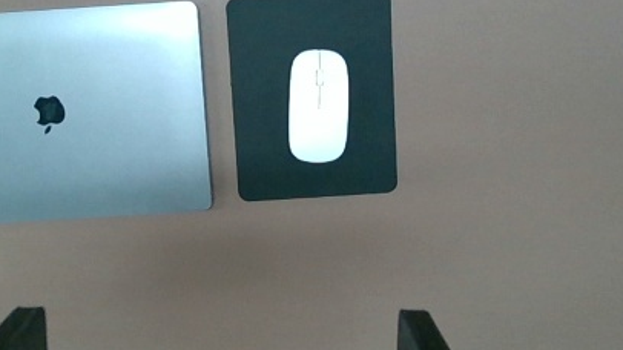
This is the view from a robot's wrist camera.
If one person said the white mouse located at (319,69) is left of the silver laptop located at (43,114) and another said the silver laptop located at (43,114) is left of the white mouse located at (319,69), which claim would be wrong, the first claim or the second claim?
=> The first claim
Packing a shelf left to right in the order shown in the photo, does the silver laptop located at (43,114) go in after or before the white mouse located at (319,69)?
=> Before
